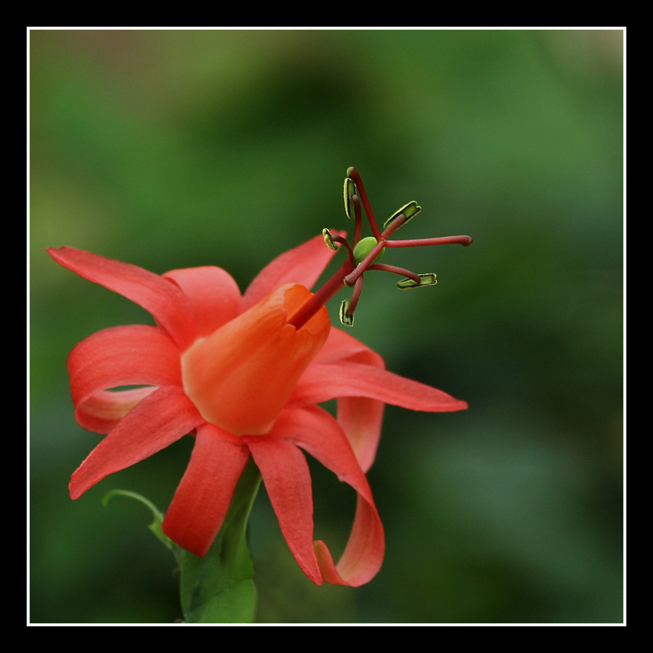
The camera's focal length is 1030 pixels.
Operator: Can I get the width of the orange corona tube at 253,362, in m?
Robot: Approximately 0.014m.
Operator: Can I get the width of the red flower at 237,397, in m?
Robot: Approximately 0.063m.
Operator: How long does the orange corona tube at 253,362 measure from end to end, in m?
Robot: Probably 0.024m.
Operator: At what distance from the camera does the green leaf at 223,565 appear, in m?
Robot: Depth: 0.149m.
